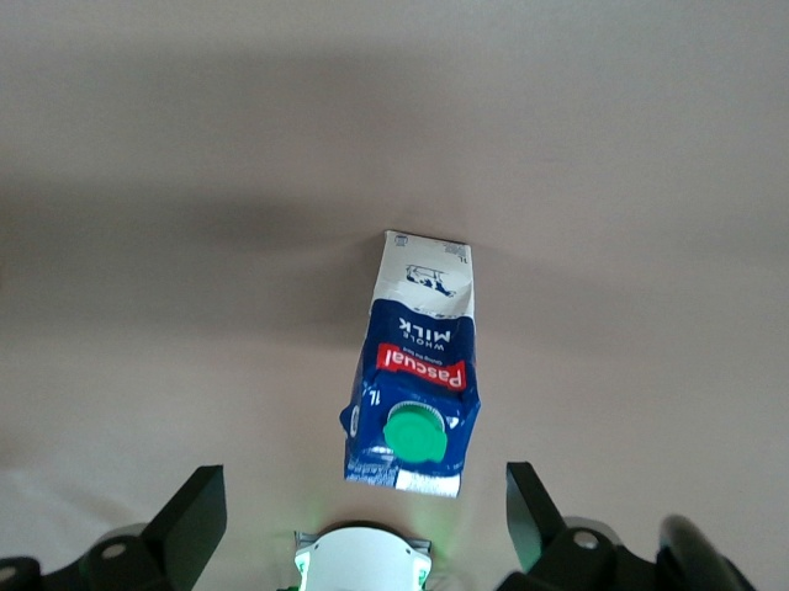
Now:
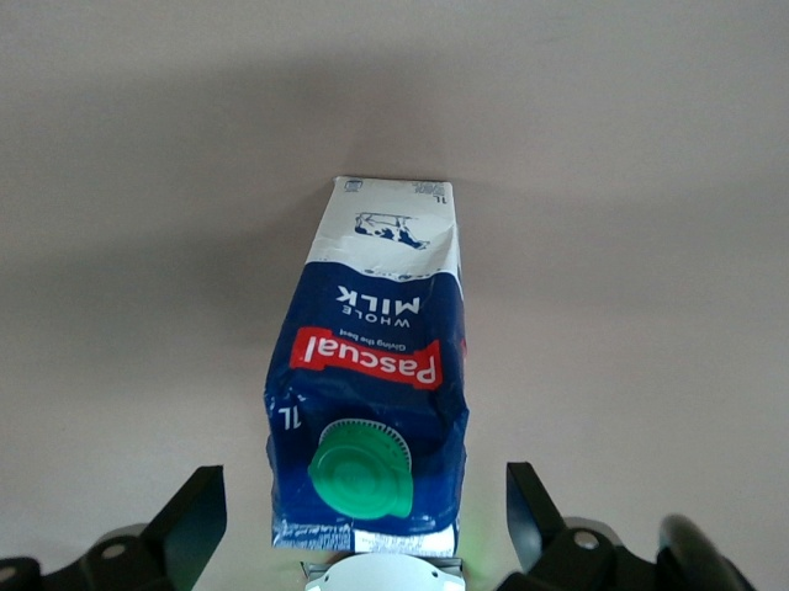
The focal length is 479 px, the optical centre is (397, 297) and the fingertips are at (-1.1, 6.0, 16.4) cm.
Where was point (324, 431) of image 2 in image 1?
[394, 407]
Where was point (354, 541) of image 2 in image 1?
[396, 479]
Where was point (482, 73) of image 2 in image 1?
[501, 175]
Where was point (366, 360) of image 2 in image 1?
[420, 368]
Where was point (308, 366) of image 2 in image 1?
[388, 368]
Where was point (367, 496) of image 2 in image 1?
[417, 448]
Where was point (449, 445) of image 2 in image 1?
[467, 423]
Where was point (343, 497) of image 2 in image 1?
[402, 447]
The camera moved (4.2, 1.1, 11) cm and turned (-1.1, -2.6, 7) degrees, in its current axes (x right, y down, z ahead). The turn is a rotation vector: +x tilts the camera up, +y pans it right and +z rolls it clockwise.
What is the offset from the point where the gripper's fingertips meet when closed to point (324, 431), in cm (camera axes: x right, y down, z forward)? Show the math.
Match in image 1: (394, 407)
Lens distortion: small
Corrected for the turn = (394, 407) rotated by (1.1, 2.6, -7) degrees = (428, 396)
Parallax in x = 428 - 324 = 104 px
Pixels from centre = 428 - 397 = 31 px
Depth = (focal length · move right - pixels from centre · move ahead) / parallax = (479 · 4.2 - 31 · 11) / 104 = (2011.8 - 341) / 104 = 1670.8 / 104 = 16.1 cm
Right of the camera = (x - centre x) · depth / focal length = (324 - 397) · 16.1 / 479 = -2.5 cm
Down from the camera = (y - centre y) · depth / focal length = (431 - 297) · 16.1 / 479 = 4.5 cm
Offset = (right, down, depth) - fingertips = (-2.5, 4.5, 16.1) - (-1.1, 6.0, 16.4) = (-1.4, -1.5, -0.3) cm
Between the fingers? maybe
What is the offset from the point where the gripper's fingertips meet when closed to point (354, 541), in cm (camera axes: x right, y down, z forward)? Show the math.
Match in image 1: (396, 479)
Lens distortion: small
Corrected for the turn = (396, 479) rotated by (1.1, 2.6, -7) degrees = (439, 466)
Parallax in x = 439 - 354 = 85 px
Pixels from centre = 439 - 397 = 42 px
Depth = (focal length · move right - pixels from centre · move ahead) / parallax = (479 · 4.2 - 42 · 11) / 85 = (2011.8 - 462) / 85 = 1549.8 / 85 = 18.2 cm
Right of the camera = (x - centre x) · depth / focal length = (354 - 397) · 18.2 / 479 = -1.6 cm
Down from the camera = (y - centre y) · depth / focal length = (541 - 297) · 18.2 / 479 = 9.3 cm
Offset = (right, down, depth) - fingertips = (-1.6, 9.3, 18.2) - (-1.1, 6.0, 16.4) = (-0.5, 3.3, 1.8) cm
Between the fingers? no
